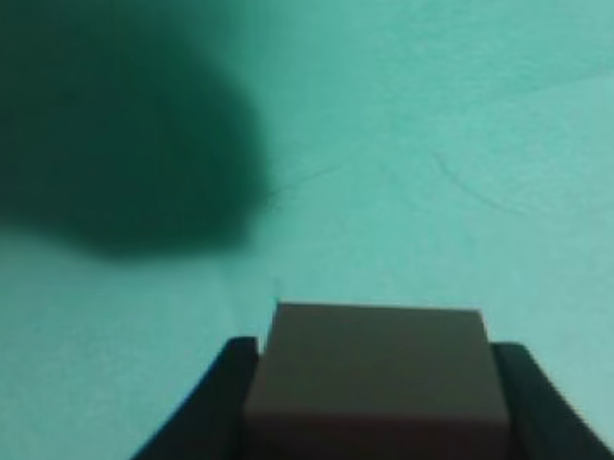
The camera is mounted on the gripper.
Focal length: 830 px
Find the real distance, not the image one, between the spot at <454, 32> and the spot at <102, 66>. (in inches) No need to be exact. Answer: 3 in
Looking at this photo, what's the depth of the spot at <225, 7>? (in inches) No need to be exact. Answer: 6 in
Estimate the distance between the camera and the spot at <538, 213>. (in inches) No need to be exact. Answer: 7 in
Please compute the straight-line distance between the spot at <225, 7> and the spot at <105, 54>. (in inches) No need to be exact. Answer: 1 in
